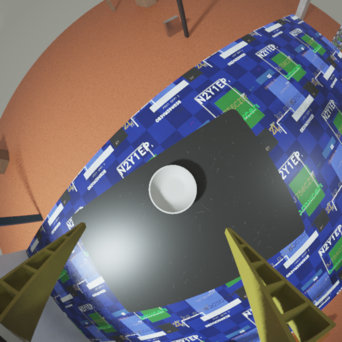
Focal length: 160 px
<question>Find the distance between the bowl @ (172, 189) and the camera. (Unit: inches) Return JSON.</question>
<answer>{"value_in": 13.7}</answer>
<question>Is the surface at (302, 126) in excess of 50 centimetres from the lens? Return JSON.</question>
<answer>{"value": false}</answer>
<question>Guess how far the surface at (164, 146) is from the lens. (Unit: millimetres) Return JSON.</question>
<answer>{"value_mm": 367}</answer>
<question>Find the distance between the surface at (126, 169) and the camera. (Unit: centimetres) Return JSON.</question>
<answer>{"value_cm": 38.2}</answer>
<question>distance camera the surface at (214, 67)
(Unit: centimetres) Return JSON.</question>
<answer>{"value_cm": 36.1}</answer>
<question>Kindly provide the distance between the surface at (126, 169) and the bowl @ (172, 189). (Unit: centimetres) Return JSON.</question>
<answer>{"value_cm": 12.8}</answer>
